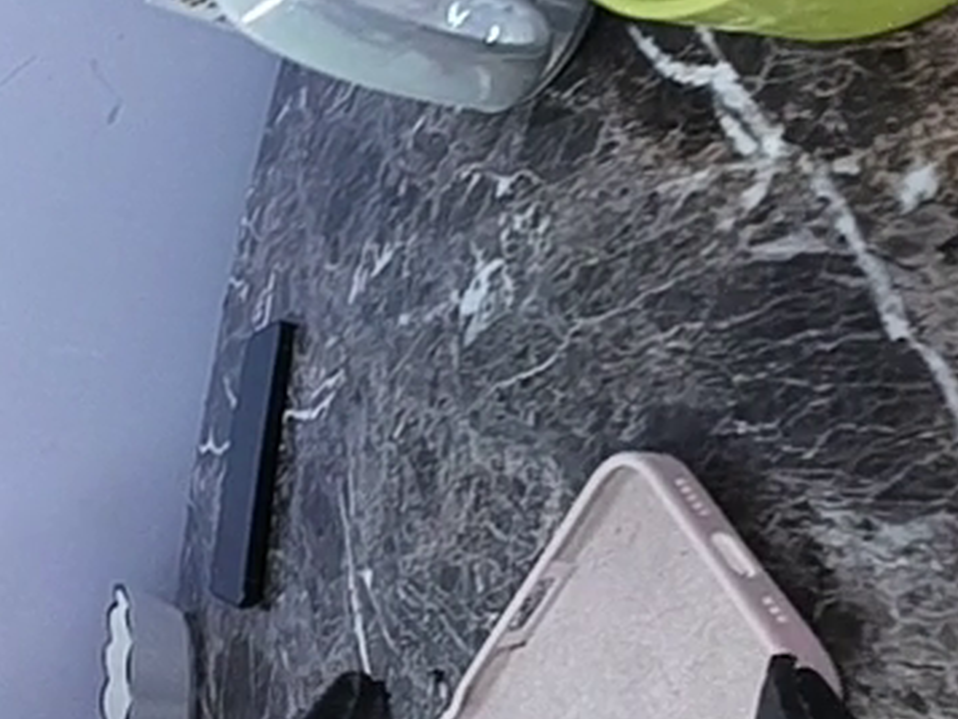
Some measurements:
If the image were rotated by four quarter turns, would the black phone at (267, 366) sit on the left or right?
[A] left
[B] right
[A]
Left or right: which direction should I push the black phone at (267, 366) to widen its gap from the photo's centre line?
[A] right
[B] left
[B]
